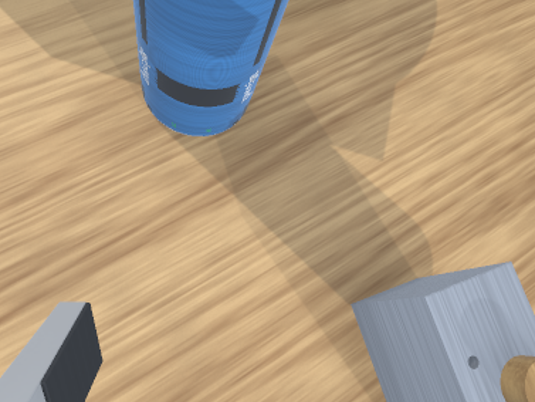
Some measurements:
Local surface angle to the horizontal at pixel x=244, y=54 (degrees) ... 90
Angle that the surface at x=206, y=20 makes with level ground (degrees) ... 90
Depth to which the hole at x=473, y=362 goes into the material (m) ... 0.005
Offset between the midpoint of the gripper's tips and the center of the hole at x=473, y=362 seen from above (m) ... 0.071
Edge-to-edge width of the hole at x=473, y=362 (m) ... 0.004
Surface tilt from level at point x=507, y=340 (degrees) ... 0
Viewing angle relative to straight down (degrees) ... 19
